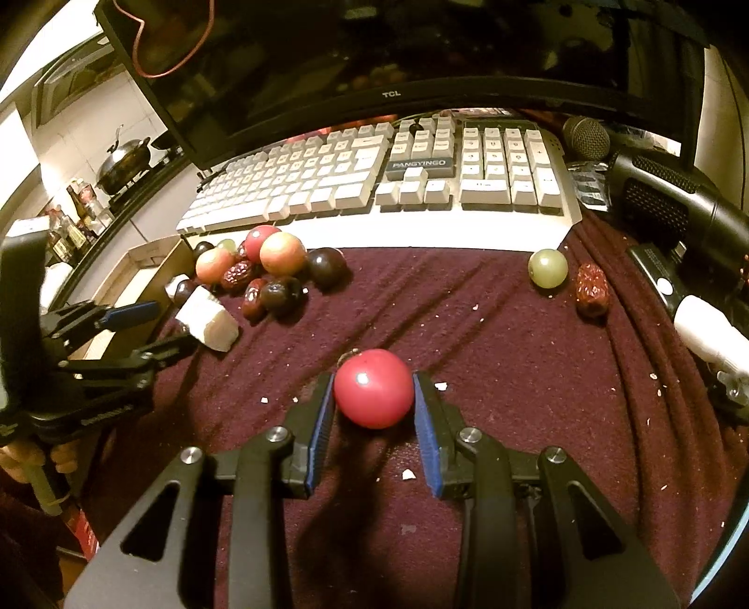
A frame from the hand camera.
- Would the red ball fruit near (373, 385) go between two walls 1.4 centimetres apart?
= No
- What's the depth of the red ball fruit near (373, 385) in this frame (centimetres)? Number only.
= 10.6
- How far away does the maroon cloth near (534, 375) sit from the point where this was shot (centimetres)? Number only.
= 11.2
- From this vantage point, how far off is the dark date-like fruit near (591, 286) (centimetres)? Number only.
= 11.1
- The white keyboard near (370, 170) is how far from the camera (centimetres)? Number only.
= 22.0
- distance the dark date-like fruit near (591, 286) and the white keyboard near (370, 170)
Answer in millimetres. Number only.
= 185
